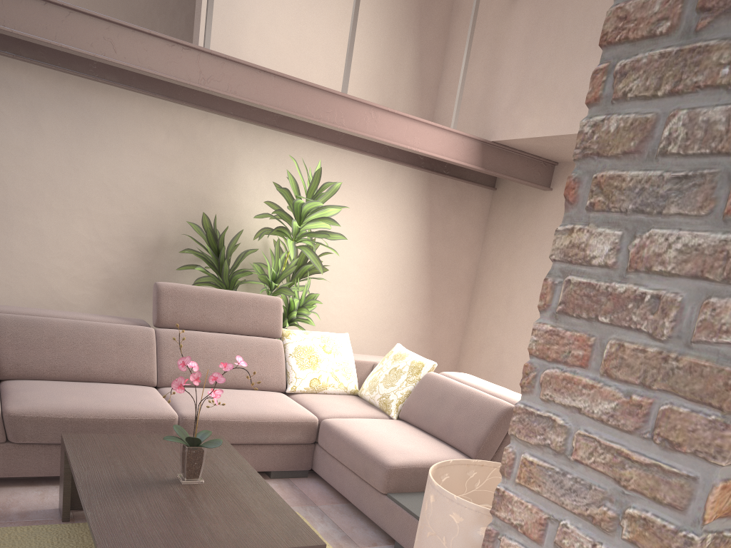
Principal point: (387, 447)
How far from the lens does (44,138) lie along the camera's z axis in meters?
3.96

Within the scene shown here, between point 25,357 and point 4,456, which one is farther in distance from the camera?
point 25,357

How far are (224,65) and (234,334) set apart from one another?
151 centimetres

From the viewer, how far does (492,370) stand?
5706mm

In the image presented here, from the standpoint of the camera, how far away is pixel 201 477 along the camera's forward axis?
2573mm

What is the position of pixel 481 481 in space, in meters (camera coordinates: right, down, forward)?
(0.25, 0.09, 1.72)

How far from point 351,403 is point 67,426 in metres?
1.66

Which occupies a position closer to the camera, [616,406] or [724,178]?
[724,178]

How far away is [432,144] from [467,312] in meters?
1.77

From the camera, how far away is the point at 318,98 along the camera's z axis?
4.01m

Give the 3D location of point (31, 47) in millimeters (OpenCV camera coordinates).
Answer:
(-2077, -2333, 3778)

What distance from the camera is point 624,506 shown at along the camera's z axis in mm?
959

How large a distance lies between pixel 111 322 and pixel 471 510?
2999mm

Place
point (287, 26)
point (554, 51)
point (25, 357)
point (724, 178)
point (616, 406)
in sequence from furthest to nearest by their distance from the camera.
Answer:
point (287, 26)
point (554, 51)
point (25, 357)
point (616, 406)
point (724, 178)

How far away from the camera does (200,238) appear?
4.61 meters

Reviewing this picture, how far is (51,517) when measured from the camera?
278 centimetres

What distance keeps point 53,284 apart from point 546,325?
409 cm

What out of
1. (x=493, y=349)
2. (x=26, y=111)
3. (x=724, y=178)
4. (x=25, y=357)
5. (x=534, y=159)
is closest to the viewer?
(x=724, y=178)

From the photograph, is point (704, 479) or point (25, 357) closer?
point (704, 479)

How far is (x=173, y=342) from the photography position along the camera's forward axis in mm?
3737

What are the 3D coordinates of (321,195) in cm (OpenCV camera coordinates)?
(-42, -161, 414)

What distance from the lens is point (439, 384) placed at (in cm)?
379

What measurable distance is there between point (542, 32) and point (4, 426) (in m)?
4.05
